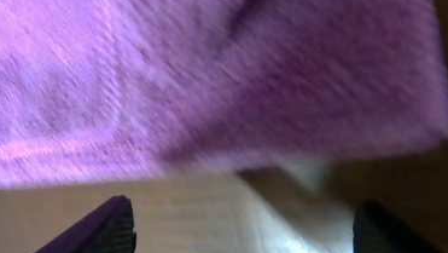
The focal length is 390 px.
**13 millimeters forward along the gripper axis — would that still leave it short of the cloth near (277, 51)? Return JSON.**
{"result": true}

**How far to the left or right of where the gripper is pointing is the cloth near (277, 51)? (in millimetres) No need to be exact. Return JSON. Use signs: + is left.**
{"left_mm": -9}

